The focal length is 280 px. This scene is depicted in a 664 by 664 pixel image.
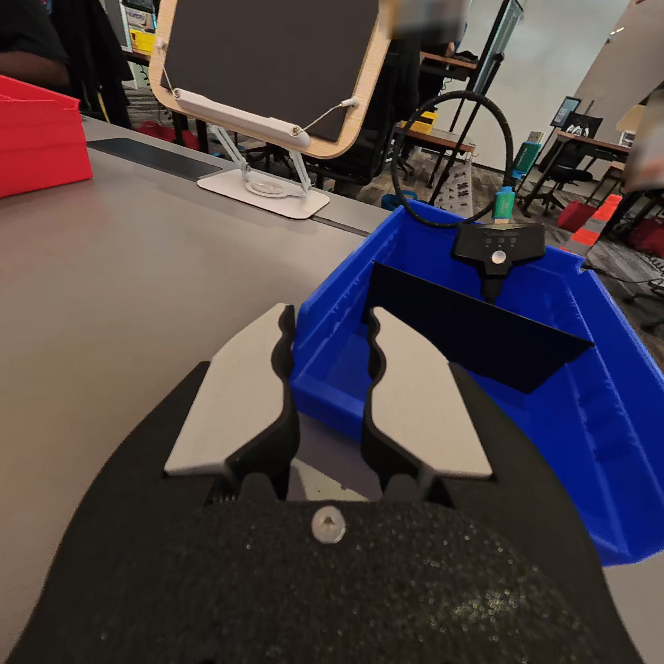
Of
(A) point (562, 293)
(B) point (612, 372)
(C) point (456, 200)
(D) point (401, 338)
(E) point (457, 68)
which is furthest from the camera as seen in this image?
(E) point (457, 68)

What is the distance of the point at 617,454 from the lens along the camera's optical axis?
6.67 inches

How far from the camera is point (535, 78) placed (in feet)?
15.292

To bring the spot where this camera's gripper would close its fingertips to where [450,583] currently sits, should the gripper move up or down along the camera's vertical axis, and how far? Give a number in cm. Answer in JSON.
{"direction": "down", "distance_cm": 4.9}

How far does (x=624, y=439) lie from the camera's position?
17.0 cm

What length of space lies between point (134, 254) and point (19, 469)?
0.814 feet

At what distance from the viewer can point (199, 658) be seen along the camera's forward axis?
0.036 metres

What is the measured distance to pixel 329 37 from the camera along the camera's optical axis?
370 mm

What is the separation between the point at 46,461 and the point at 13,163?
1.376 feet

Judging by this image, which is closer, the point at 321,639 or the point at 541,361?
the point at 321,639

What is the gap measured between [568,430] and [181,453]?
0.263m

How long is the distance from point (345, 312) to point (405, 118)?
1.872 m

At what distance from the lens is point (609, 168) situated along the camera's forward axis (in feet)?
12.871

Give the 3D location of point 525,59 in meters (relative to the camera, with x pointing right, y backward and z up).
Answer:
(3.189, -4.583, 4.486)

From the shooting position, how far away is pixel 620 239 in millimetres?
3574

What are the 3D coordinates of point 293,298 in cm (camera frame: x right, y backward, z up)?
(-4.5, -32.9, 3.9)

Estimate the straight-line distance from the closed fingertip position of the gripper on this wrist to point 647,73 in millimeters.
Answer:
7584

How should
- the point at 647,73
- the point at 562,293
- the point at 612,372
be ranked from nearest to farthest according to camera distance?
the point at 612,372, the point at 562,293, the point at 647,73

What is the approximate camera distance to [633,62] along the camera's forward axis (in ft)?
14.196

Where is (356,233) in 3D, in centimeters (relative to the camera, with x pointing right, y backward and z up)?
(4.4, -49.8, 17.6)

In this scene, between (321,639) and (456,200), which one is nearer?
(321,639)

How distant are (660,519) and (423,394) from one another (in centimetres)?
16.3

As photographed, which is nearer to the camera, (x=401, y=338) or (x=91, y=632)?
(x=91, y=632)

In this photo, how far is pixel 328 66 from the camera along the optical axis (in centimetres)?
37.5

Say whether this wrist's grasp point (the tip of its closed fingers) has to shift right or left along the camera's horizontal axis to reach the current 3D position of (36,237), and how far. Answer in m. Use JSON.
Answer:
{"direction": "left", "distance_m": 0.339}

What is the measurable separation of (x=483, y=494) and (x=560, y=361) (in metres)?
0.254

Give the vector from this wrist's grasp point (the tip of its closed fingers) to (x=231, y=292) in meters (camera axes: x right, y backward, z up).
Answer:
(-0.113, -0.172, 0.035)
